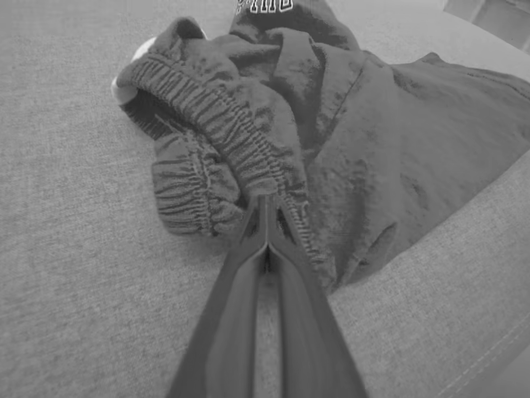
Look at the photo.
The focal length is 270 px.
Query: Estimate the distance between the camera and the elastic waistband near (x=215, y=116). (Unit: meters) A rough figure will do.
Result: That's 0.11 m.
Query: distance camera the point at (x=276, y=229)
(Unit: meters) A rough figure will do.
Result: The point at (x=276, y=229) sits about 0.08 m away.
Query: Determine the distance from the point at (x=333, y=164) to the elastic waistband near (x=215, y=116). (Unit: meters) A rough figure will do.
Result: My estimate is 0.06 m.
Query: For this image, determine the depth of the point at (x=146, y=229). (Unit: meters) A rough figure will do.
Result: Its depth is about 0.12 m.
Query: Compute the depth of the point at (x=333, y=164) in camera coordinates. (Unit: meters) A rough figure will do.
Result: 0.13 m or so.
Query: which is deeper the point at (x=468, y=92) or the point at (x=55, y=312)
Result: It would be the point at (x=468, y=92).
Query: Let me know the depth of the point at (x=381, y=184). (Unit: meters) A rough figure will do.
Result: 0.12 m.
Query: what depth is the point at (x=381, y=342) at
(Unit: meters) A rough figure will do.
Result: That's 0.12 m.
